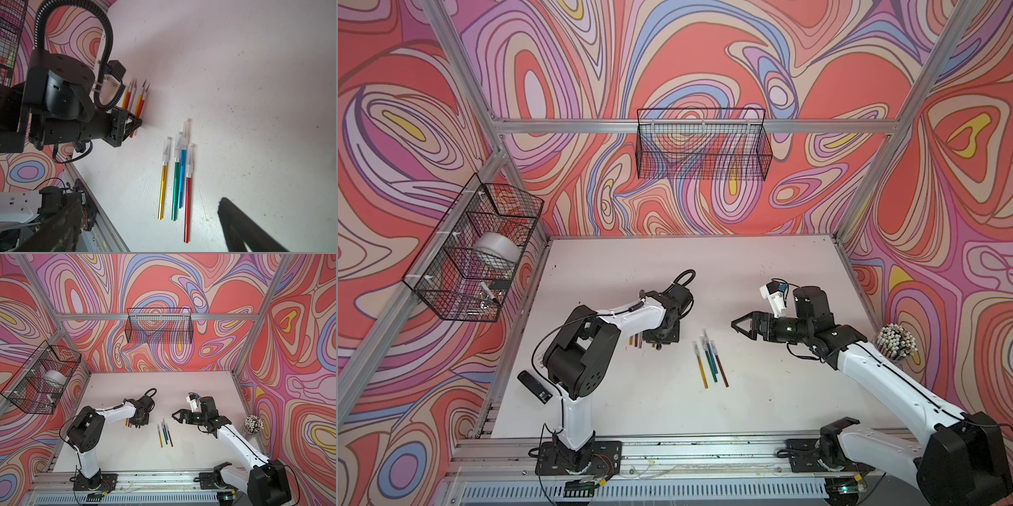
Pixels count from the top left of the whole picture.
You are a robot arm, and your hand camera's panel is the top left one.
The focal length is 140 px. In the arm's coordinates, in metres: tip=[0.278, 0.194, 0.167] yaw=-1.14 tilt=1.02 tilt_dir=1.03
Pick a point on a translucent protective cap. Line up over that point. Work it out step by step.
Translucent protective cap: at (167, 150)
Spot straight below the gripper: (225, 190)
Offset right in the image ≈ -0.100 m
Offset up in the image ≈ 0.065 m
Image right, in the arm's axes = (cos(yaw), sin(yaw)) = (cos(-1.14), sin(-1.14)) = (0.418, -0.909)
Image up, in the arm's axes = (-sin(yaw), cos(yaw)) = (0.909, 0.418)
Move = offset right × image right + offset up × image up = -0.100 × (0.418, -0.909) + 0.065 × (0.909, 0.418) = (0.017, 0.118) m
Target = tip + move = (0.278, 0.194) + (0.017, 0.118) = (0.295, 0.312) m
Distance to move = √(0.017² + 0.118²) = 0.119 m
Lined up before moving (within 0.02 m)? 0.119 ≥ 0.02, so no
